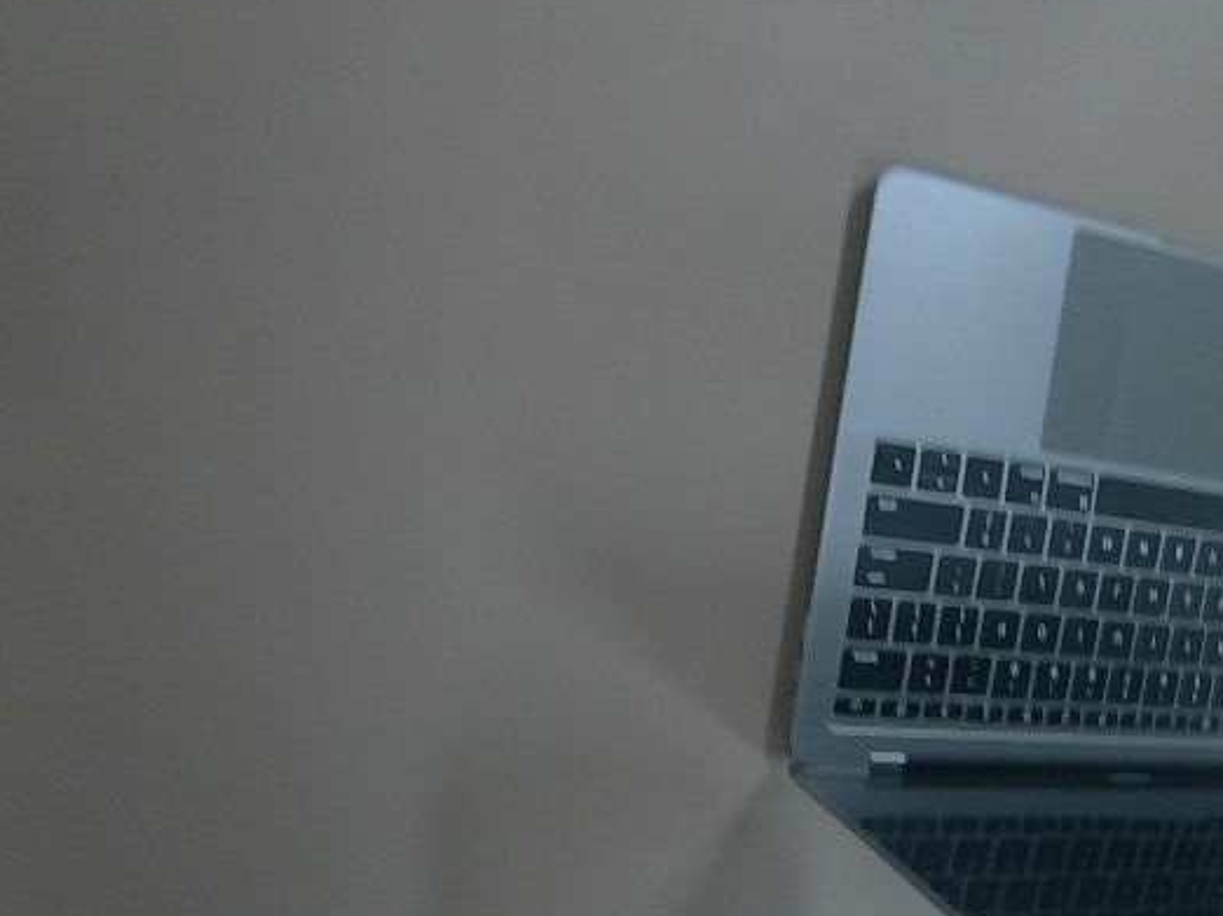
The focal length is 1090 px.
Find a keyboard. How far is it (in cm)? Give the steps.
Pixel: (1050, 598)
Edges: (1096, 730), (1132, 479)
Size in the image = sqrt((1132 - 1096)**2 + (730 - 479)**2) = 254 px
True size ~ 10.0 cm
Distance from the camera = focal length * true size / size in the image = 1090 * 10.0 / 254 = 42.9 cm
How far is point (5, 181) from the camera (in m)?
0.279
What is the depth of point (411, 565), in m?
0.330
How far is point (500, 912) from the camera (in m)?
0.354
